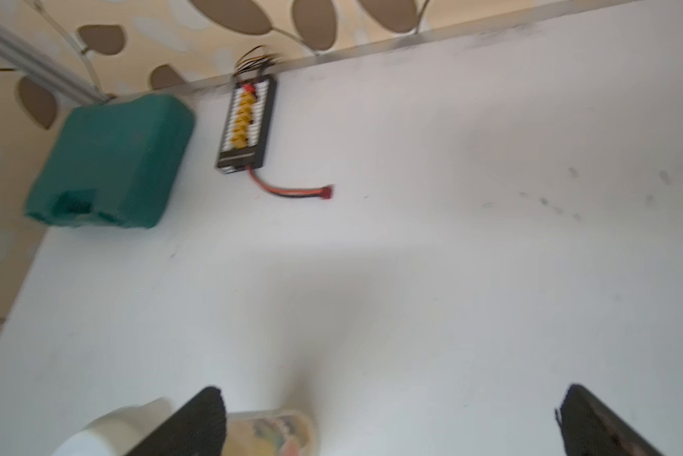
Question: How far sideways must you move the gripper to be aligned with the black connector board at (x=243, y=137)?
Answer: 19.9 cm to the left.

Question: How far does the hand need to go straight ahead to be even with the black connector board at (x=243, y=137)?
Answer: 40.2 cm.

